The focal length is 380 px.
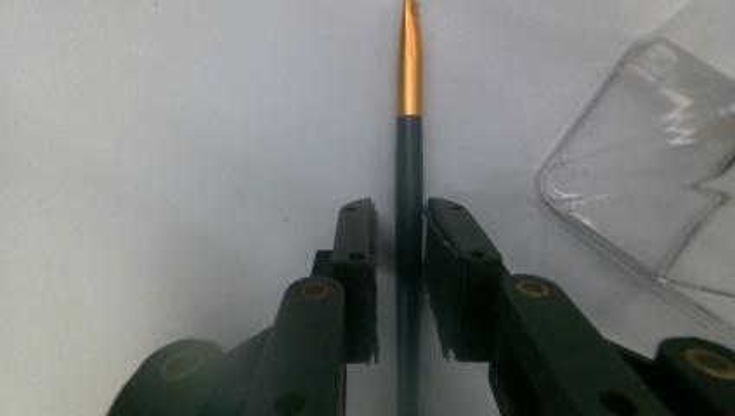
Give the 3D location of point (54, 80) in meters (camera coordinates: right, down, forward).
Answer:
(-0.101, -0.041, 0.121)

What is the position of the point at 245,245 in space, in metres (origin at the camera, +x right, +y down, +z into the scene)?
(-0.037, 0.012, 0.115)

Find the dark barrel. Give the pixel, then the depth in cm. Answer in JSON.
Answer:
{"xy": [408, 217], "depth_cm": 9.4}

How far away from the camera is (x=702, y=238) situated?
0.340 feet

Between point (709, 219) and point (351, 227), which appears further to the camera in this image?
point (709, 219)

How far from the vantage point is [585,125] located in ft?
0.353

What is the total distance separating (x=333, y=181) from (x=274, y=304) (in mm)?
41

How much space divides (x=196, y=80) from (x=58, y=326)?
8.9 centimetres

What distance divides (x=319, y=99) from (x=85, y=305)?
0.321ft

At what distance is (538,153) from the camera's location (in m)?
0.109

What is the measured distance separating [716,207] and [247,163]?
0.135m

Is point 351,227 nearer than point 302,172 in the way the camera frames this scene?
Yes

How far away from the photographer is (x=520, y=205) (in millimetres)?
109

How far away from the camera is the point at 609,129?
0.348 ft

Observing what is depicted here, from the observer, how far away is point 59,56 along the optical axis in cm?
12.1

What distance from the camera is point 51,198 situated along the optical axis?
0.119 meters

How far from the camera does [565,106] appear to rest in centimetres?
10.9
